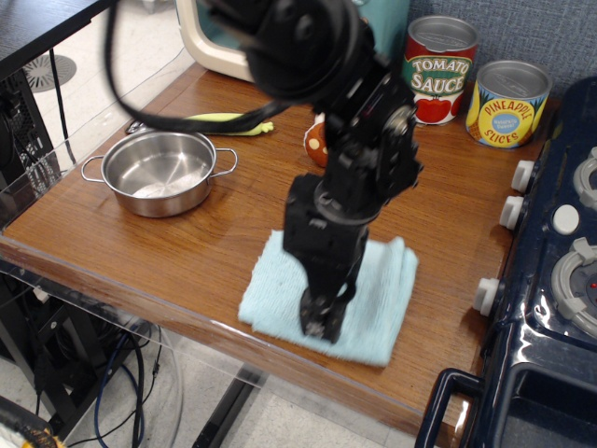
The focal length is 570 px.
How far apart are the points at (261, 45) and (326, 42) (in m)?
0.023
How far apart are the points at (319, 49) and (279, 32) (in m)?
0.024
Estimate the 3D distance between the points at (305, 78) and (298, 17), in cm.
2.5
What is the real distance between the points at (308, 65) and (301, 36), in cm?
1.3
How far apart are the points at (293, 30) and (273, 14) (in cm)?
1.2
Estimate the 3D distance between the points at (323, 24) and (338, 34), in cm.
0.6
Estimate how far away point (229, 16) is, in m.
0.184
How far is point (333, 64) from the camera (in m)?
0.204
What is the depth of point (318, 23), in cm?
19.5
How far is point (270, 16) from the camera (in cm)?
17.6
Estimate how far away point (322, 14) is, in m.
0.194
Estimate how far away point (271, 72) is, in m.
0.209
